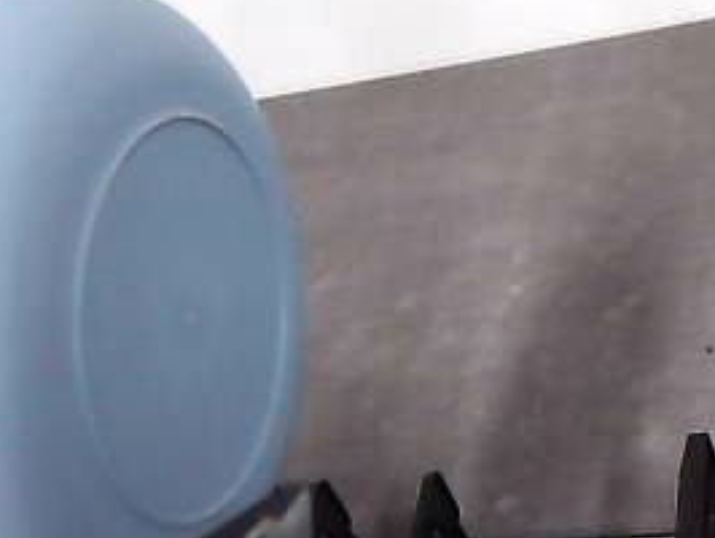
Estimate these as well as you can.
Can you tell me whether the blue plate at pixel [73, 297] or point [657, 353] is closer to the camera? the blue plate at pixel [73, 297]
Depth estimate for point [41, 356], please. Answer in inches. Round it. 12 inches
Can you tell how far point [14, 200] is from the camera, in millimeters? 308 millimeters
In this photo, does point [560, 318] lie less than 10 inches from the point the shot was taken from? no
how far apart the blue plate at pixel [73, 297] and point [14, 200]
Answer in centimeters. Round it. 3 centimeters
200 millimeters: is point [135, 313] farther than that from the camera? yes
